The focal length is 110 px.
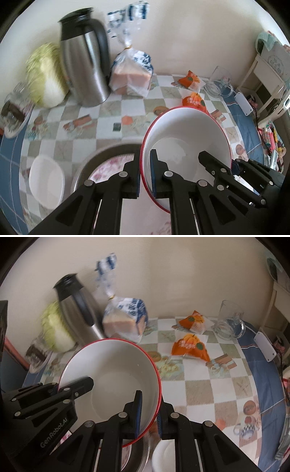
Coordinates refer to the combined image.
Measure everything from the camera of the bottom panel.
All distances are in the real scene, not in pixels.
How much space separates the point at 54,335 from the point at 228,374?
56.5 cm

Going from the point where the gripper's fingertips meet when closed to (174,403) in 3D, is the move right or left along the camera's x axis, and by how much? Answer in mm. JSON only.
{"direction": "right", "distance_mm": 59}

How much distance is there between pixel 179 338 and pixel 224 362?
0.148 meters

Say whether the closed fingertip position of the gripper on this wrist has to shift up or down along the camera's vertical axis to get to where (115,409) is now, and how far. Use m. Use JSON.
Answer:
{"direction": "down", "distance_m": 0.026}

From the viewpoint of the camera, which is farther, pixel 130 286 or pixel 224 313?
pixel 130 286

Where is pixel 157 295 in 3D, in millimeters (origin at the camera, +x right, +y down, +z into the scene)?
(37, -244, 338)

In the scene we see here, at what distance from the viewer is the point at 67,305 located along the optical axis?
0.728ft

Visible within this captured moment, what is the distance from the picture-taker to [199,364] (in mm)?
270

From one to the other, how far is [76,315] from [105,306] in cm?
15.0

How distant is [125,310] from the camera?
0.903 feet

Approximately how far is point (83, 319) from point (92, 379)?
174mm

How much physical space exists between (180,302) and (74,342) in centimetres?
44.3

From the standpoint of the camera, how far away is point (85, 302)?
0.661 feet

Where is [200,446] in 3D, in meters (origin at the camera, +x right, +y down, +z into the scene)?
(0.038, 0.058, 0.056)

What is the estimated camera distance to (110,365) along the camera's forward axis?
147mm

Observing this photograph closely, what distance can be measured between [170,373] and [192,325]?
174mm

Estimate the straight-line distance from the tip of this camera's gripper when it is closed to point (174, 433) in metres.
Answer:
0.069

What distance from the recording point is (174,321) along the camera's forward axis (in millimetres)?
383

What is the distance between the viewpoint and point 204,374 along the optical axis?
0.829ft

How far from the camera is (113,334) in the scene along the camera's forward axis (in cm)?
32.8

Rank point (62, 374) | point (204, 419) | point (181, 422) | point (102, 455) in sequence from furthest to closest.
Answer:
point (204, 419) > point (62, 374) > point (181, 422) > point (102, 455)

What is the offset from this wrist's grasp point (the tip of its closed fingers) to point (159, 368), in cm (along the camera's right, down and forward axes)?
(3.2, -2.7, 15.5)

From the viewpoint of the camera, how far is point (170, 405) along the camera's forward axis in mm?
93

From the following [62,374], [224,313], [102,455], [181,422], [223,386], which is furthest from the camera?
[224,313]

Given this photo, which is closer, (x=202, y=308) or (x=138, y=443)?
(x=138, y=443)

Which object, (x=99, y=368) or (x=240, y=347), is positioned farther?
(x=240, y=347)

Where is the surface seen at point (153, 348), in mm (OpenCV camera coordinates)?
(18, -47, 323)
